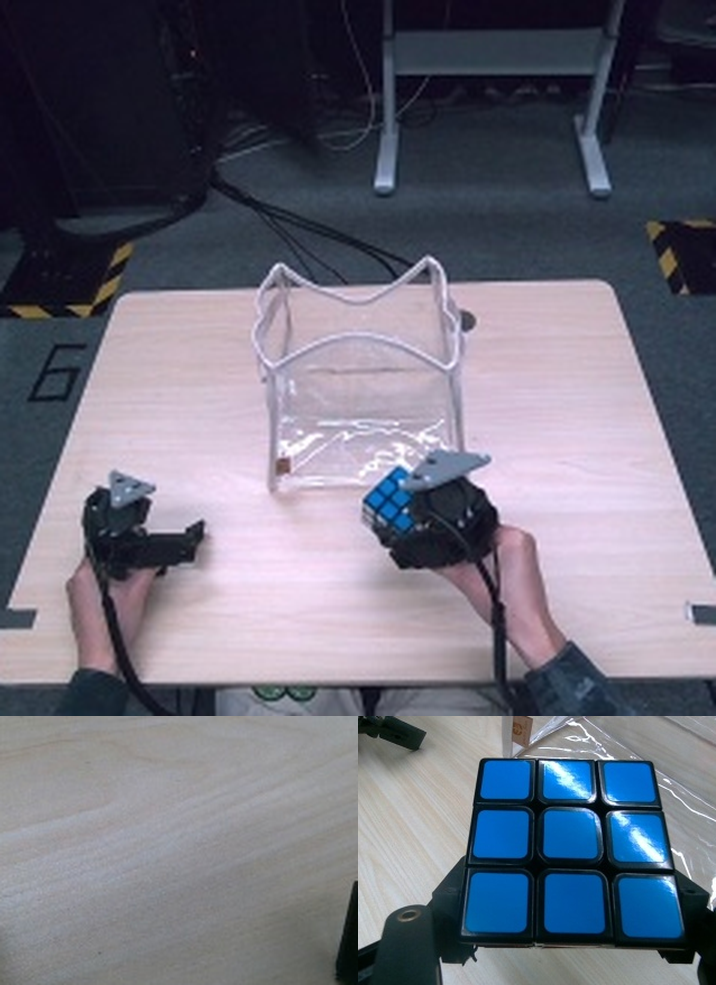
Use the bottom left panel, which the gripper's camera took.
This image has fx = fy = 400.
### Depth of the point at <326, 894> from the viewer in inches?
Roughly 4.5 inches.

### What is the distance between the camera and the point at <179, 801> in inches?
Roughly 4.9 inches.

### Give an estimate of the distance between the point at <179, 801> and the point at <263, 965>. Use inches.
Roughly 2.1 inches.

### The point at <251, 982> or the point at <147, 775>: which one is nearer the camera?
The point at <251, 982>.

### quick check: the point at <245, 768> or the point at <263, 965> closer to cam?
The point at <263, 965>.

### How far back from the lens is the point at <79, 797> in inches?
Roughly 4.7 inches.

